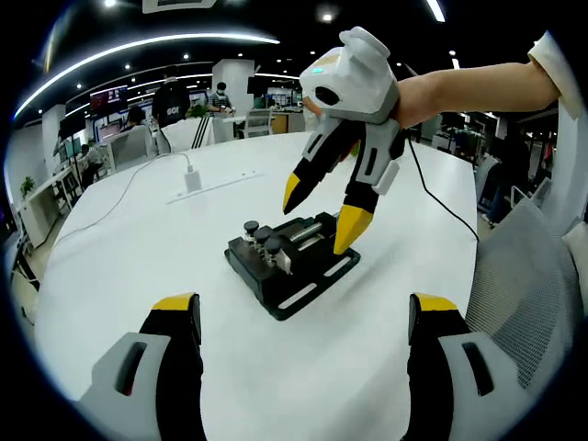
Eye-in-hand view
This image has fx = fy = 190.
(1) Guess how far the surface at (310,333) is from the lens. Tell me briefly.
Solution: Estimated at 0.175 meters.
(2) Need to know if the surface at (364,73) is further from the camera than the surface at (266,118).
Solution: no
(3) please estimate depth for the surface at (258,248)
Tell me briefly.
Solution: 0.216 meters, roughly.
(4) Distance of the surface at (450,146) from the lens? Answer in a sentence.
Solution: The camera is 3.266 meters from the surface at (450,146).
